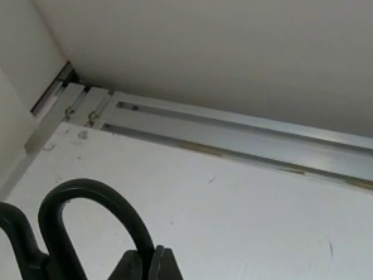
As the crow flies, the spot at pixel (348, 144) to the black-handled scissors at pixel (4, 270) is 0.29 meters.
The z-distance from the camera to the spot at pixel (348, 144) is 0.40 meters.
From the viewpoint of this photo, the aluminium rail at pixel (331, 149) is 0.40 meters away.
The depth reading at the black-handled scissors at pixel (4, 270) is 0.38 meters.
